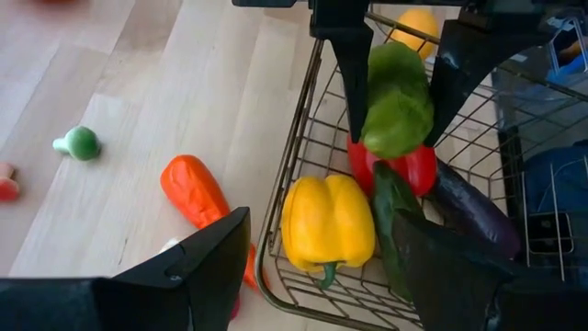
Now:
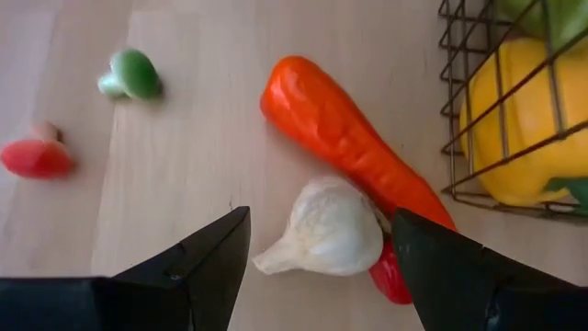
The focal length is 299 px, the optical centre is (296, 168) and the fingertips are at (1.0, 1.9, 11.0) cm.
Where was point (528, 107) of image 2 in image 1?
[302, 219]
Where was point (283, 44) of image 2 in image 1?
[194, 136]
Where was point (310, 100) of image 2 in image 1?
[190, 185]
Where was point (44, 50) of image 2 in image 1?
[20, 110]
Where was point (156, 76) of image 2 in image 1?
[97, 145]
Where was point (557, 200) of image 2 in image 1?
[313, 274]
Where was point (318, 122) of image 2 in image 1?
[191, 199]
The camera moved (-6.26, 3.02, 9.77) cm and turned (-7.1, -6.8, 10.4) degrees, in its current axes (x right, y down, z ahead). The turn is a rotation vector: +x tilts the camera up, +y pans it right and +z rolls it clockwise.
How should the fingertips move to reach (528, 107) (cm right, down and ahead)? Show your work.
Same point in image 1: (302, 219)
Lens distortion: small
With the camera's turn undone = (302, 219) rotated by (7.1, 6.8, -10.4) degrees = (343, 177)
Shift in x = 343 - 528 = -185 px
Pixels from centre = 343 - 296 = 47 px
Depth = (focal length * move right - pixels from centre * move ahead) / shift = (299 * (-6.26) - 47 * 9.77) / (-185) = (-1871.74 - 459.19) / (-185) = -2330.93 / (-185) = 12.6 cm
Right of the camera = (x - centre x) * depth / focal length = (528 - 296) * 12.6 / 299 = 9.8 cm
Down from the camera = (y - centre y) * depth / focal length = (107 - 168) * 12.6 / 299 = -2.6 cm
From the fingertips = (right, down, depth) - fingertips = (9.8, -2.6, 12.6) - (1.0, 1.9, 11.0) = (8.8, -4.5, 1.6) cm
Would the fingertips close on that exact spot? no
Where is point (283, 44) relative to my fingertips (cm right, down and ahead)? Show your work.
Same point in image 1: (194, 136)
Lens distortion: small
With the camera's turn undone = (194, 136) rotated by (7.1, 6.8, -10.4) degrees = (223, 115)
Shift in y = 115 - 44 = 71 px
Pixels from centre = 115 - 168 = -53 px
Depth = (focal length * move down - pixels from centre * move ahead) / shift = (299 * 3.02 - (-53) * 9.77) / 71 = (902.98 - (-517.81)) / 71 = 1420.79 / 71 = 20.0 cm
Right of the camera = (x - centre x) * depth / focal length = (283 - 296) * 20.0 / 299 = -0.9 cm
Down from the camera = (y - centre y) * depth / focal length = (44 - 168) * 20.0 / 299 = -8.3 cm
From the fingertips = (right, down, depth) - fingertips = (-0.9, -8.3, 20.0) - (1.0, 1.9, 11.0) = (-1.9, -10.2, 9.0) cm
Would the fingertips close on that exact spot? no
